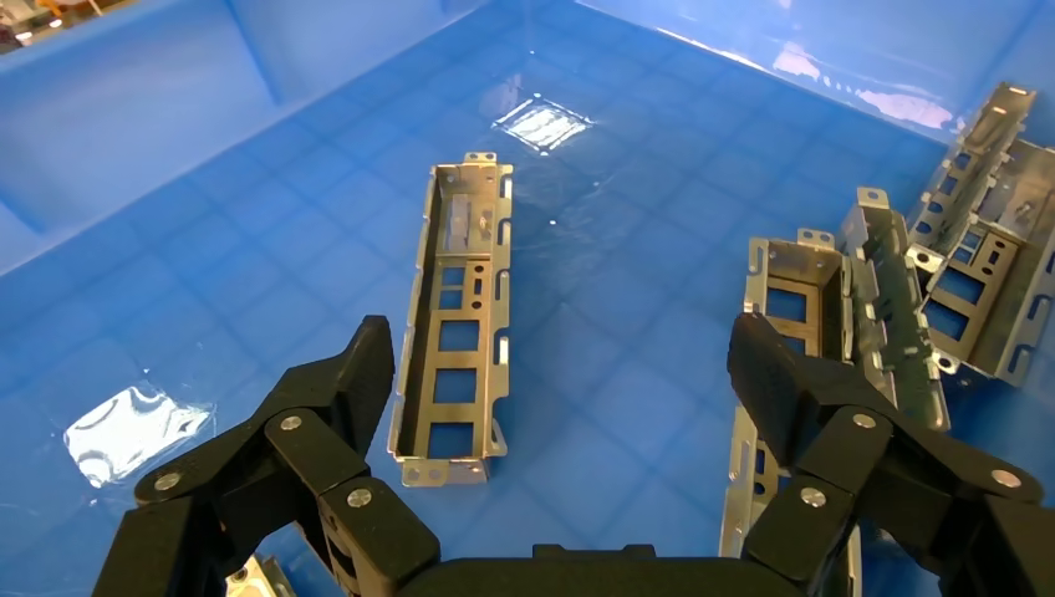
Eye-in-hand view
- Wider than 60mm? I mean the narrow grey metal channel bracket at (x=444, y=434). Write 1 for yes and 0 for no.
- 0
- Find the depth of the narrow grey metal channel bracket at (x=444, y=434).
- 18.5cm
